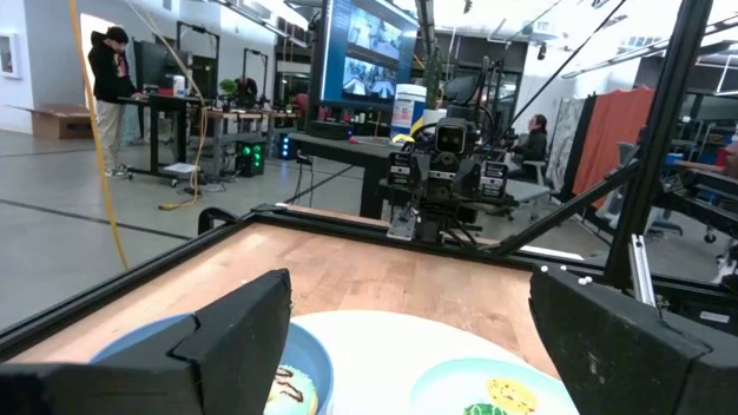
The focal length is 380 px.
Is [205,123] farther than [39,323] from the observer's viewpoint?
Yes

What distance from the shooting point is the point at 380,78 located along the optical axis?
1.664m

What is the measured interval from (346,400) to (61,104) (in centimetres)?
703.1

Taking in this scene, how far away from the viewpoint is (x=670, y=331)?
6.5 cm

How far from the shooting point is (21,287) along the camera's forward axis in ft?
6.973

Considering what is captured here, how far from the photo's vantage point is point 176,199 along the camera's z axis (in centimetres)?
413.5

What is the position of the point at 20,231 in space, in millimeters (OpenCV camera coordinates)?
(-2612, 181, 2852)

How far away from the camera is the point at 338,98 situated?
1408mm

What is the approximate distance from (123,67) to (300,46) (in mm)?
2479

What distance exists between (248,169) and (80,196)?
1.979 metres

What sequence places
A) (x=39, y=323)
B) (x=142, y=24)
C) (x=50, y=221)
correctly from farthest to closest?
1. (x=142, y=24)
2. (x=50, y=221)
3. (x=39, y=323)

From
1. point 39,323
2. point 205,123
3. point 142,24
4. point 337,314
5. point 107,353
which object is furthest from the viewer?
point 142,24

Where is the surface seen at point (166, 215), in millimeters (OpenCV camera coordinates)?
(-1916, 73, 3615)

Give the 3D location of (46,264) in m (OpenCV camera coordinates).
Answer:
(-2.038, 0.362, 2.401)

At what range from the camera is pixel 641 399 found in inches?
2.61

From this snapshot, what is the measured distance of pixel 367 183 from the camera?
1247 mm

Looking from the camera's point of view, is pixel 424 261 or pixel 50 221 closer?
pixel 424 261

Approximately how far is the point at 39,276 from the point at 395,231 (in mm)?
2504

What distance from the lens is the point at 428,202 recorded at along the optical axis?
759 millimetres

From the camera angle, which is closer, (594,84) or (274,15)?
(594,84)

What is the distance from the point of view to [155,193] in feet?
14.067

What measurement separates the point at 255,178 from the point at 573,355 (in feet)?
18.150
